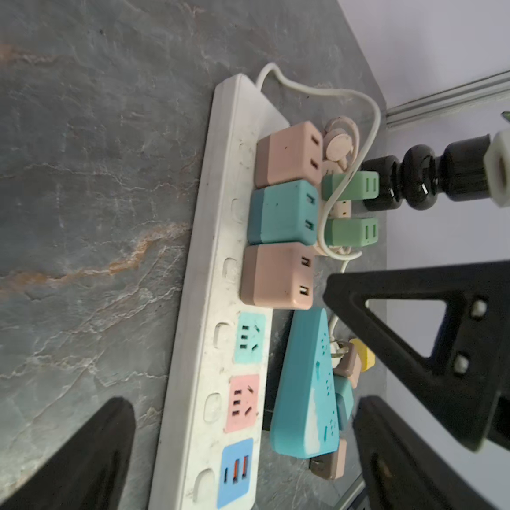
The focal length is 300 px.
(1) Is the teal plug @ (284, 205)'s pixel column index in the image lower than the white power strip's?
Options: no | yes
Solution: no
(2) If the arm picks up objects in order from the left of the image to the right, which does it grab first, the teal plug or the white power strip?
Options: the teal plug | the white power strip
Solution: the white power strip
